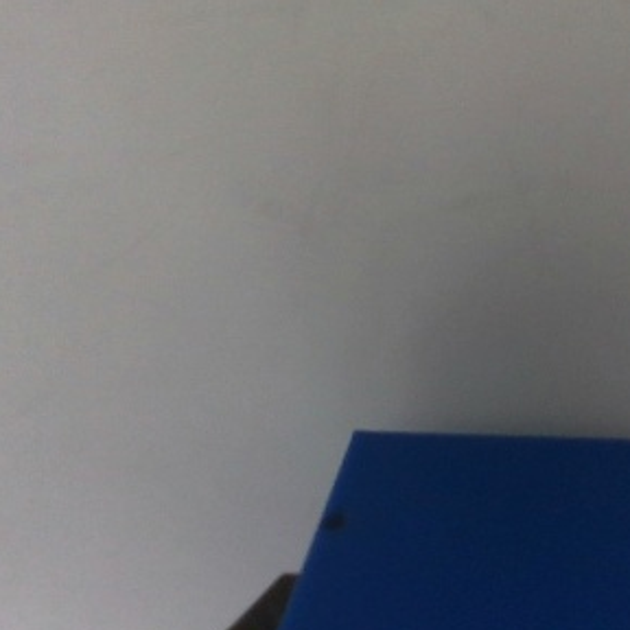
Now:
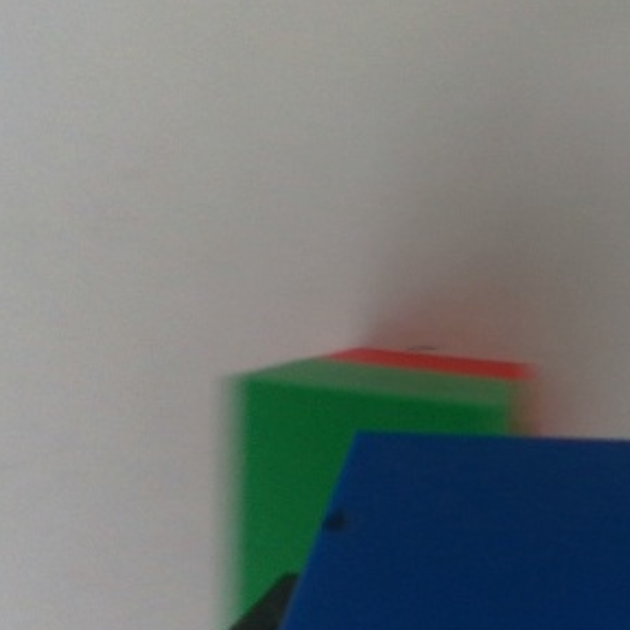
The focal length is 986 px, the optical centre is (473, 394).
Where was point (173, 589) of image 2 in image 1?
out of view
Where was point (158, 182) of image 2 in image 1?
out of view
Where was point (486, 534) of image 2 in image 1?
on the gripper
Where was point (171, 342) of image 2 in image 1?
out of view
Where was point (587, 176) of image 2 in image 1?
out of view
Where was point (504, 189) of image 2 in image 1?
out of view
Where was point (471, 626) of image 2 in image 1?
on the gripper
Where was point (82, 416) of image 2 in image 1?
out of view
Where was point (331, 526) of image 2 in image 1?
on the gripper
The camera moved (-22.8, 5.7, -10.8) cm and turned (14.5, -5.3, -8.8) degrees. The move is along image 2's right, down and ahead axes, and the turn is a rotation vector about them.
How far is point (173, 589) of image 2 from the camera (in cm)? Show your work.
Same point in image 1: out of view, so can't triangulate
Estimated depth: about 29.2 cm
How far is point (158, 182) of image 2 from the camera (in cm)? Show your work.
Same point in image 1: out of view, so can't triangulate
Estimated depth: about 28.3 cm
